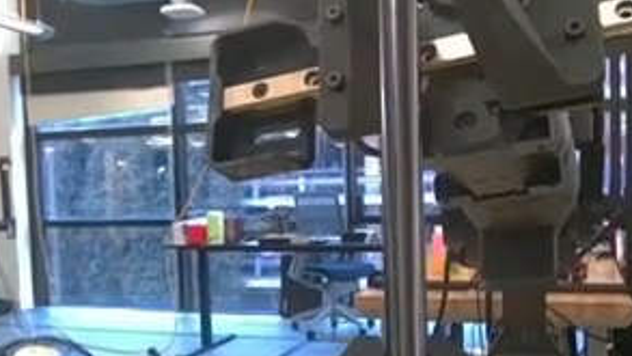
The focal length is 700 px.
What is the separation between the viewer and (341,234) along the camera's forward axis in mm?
4752

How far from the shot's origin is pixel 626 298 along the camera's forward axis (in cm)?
180.1

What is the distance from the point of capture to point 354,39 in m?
0.191

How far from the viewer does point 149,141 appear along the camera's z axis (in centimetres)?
544.6

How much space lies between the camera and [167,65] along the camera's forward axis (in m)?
5.433

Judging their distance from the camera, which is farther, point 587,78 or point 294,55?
point 294,55

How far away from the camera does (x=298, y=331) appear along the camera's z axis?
4.878 meters

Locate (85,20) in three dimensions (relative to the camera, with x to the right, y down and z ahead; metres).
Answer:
(-1.787, -1.211, 5.640)

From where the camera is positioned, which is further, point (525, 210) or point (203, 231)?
point (203, 231)

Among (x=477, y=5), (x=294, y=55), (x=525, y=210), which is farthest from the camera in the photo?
(x=525, y=210)

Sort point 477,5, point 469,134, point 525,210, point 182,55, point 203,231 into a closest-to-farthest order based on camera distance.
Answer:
point 477,5 → point 469,134 → point 525,210 → point 203,231 → point 182,55

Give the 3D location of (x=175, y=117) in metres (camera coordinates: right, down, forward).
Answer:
(-1.051, -0.444, 5.395)

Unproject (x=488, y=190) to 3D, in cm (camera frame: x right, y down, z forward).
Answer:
(6.7, 0.5, 26.7)

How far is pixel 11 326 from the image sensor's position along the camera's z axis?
16.712ft

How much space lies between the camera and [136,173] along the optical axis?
17.935ft

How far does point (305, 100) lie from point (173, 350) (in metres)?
4.718

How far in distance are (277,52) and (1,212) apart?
207.56 inches

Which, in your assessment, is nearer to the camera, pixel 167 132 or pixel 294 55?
pixel 294 55

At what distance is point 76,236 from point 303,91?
570.5 centimetres

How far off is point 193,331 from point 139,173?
4.203 ft

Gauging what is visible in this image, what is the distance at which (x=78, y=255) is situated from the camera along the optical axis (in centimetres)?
560.3

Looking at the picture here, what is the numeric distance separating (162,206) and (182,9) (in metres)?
1.464

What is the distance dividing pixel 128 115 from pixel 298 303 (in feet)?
6.544
